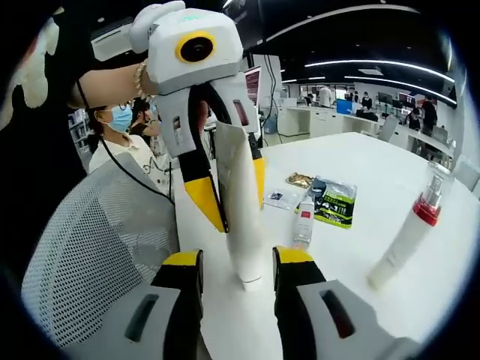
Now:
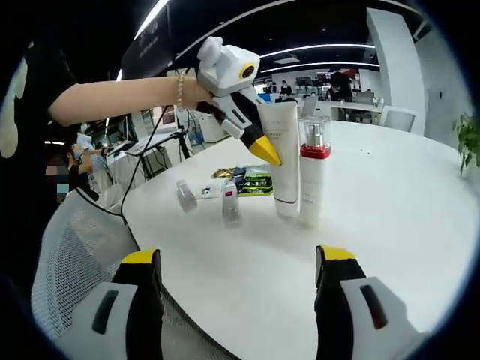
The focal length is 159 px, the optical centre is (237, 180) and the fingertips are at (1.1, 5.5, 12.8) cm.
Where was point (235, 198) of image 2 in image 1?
[311, 223]
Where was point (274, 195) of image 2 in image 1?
[351, 232]
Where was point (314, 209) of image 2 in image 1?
[390, 272]
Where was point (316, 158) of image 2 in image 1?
[427, 222]
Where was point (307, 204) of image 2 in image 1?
[388, 264]
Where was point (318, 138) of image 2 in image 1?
[437, 197]
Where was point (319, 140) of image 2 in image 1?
[436, 200]
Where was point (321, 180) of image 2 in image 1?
[416, 247]
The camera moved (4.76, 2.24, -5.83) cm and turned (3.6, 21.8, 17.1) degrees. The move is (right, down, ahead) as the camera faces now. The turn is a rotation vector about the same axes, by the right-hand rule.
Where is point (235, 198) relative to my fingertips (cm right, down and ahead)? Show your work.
Match in image 1: (311, 223)
Lens distortion: too large to triangulate
Depth ≈ 30.8 cm
Right of the camera ≈ -0.5 cm
Down from the camera ≈ 3.7 cm
Offset = (right, down, depth) - fingertips = (-0.5, 3.7, 30.8) - (1.1, 5.5, 12.8) = (-1.6, -1.8, 18.0) cm
Would the fingertips close on that exact spot? no
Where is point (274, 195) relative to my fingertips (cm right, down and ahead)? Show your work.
Match in image 1: (351, 232)
Lens distortion: too large to triangulate
Depth ≈ 26.7 cm
Right of the camera = (x - centre x) * depth / focal length = (274 - 237) * 26.7 / 159 = 6.2 cm
Down from the camera = (y - centre y) * depth / focal length = (195 - 180) * 26.7 / 159 = 2.5 cm
Offset = (right, down, depth) - fingertips = (6.2, 2.5, 26.7) - (1.1, 5.5, 12.8) = (5.1, -3.0, 13.9) cm
Would the fingertips close on that exact spot? no
